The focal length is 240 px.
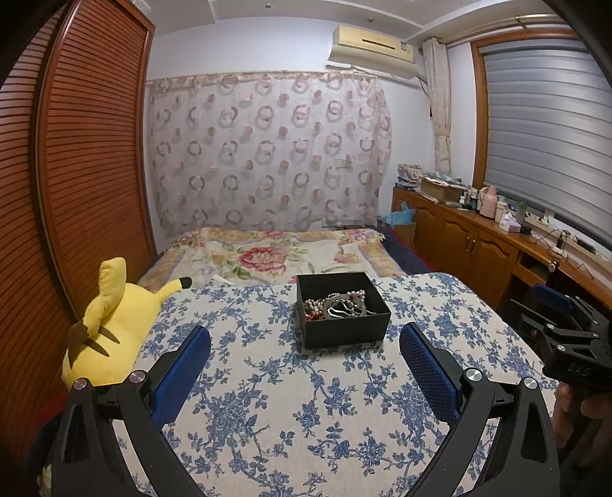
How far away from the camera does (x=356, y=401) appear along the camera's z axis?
0.250 m

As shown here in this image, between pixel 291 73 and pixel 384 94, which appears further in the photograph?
pixel 384 94

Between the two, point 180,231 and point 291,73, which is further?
point 180,231

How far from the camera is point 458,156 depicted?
67.64 inches

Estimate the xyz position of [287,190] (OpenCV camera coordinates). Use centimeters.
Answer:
(-16.5, -64.7, 210.6)

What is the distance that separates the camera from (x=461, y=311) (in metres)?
0.400

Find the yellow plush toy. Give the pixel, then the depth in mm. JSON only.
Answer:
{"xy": [114, 325], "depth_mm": 433}

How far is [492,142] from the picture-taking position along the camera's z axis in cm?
133.3

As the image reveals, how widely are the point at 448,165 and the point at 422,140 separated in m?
0.476

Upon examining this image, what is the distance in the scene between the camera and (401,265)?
46.66 inches

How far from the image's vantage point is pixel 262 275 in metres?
1.060

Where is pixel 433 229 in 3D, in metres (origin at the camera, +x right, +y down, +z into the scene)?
(1.042, -0.247, 1.714)

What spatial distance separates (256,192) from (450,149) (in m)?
1.919

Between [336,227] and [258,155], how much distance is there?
1032mm

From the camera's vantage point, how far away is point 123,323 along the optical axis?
45.6cm

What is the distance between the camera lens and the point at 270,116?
1.784 meters

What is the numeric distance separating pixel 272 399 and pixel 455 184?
196.5 cm

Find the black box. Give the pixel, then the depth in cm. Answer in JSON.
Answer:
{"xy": [342, 311], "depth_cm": 39.2}

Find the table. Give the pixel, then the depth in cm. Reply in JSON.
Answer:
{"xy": [267, 402], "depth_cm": 24.8}

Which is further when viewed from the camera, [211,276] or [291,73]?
[291,73]
